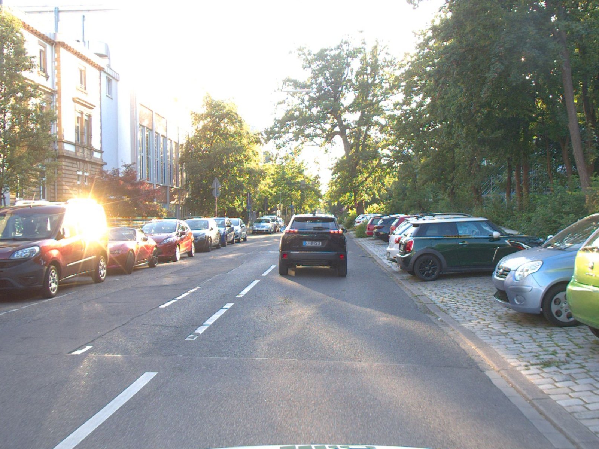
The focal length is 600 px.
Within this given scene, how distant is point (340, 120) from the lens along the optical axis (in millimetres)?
57741

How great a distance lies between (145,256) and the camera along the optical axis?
17.9 m

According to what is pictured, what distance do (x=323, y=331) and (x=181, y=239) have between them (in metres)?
14.7

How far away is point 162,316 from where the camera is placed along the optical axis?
29.4 ft

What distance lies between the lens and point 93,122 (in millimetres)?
43328

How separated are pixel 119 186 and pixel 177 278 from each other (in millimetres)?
22883

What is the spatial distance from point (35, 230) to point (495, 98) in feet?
39.2

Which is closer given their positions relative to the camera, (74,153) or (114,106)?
(74,153)

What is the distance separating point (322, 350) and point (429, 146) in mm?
27880

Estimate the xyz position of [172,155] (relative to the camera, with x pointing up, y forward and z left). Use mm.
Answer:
(6595, 60422, 12734)

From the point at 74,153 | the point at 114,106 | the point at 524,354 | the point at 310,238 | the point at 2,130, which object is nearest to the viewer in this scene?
the point at 524,354

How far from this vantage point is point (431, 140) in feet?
108

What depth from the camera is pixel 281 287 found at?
41.8 feet

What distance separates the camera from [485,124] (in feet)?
68.5

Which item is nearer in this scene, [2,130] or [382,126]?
[2,130]

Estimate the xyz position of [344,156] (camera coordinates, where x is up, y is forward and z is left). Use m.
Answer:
(6.97, 65.17, -4.87)

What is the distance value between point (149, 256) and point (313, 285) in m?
7.17

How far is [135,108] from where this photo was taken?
4884cm

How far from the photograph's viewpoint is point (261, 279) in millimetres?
14244

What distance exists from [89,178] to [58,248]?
26.9 meters

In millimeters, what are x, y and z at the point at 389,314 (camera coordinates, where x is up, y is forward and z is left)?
(-1341, 9497, -1416)

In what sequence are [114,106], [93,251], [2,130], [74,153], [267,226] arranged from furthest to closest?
[267,226] → [114,106] → [74,153] → [2,130] → [93,251]

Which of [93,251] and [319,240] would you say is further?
[319,240]
